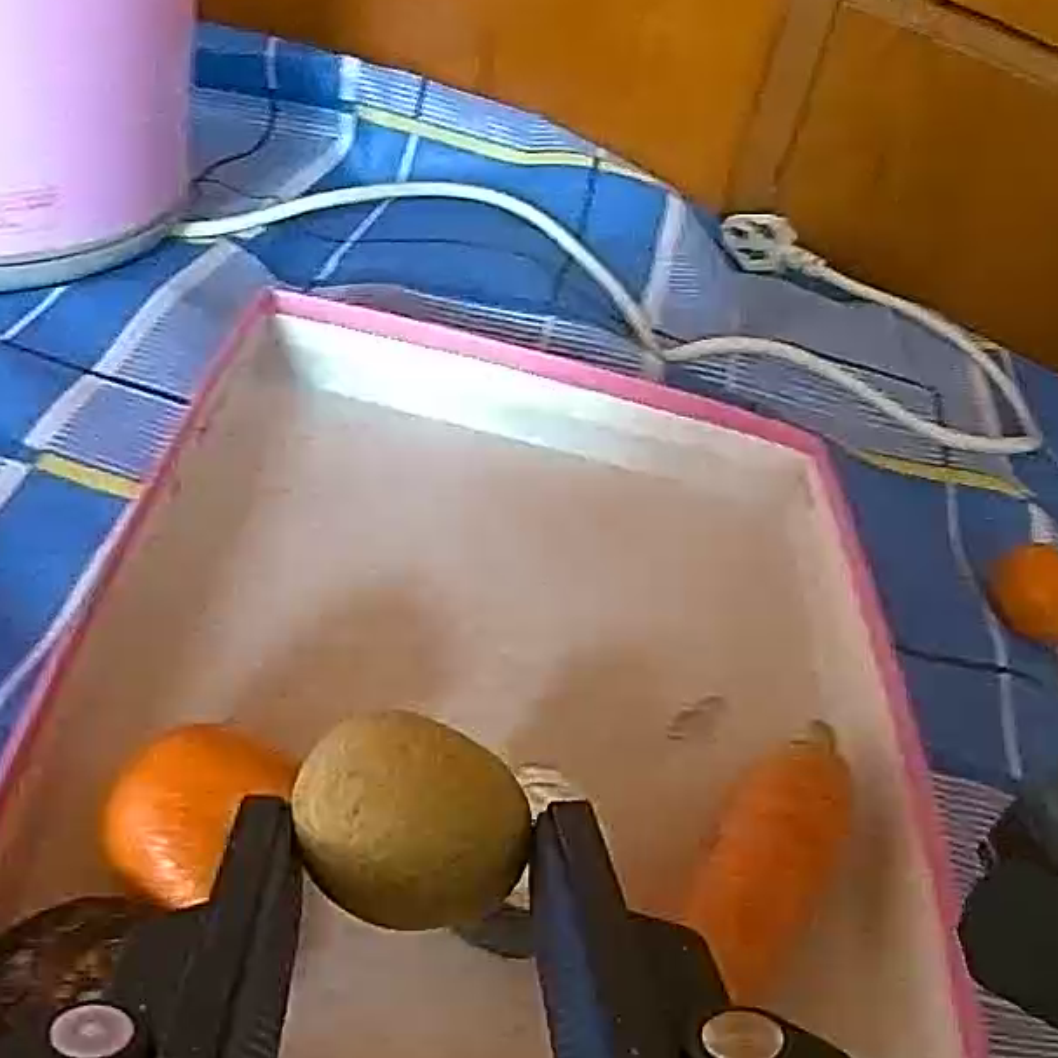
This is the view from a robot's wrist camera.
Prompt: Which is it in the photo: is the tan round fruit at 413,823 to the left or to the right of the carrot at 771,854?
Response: Left

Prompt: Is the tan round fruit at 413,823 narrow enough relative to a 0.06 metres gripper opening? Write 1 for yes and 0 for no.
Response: 1

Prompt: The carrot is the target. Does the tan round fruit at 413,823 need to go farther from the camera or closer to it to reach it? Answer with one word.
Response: Farther

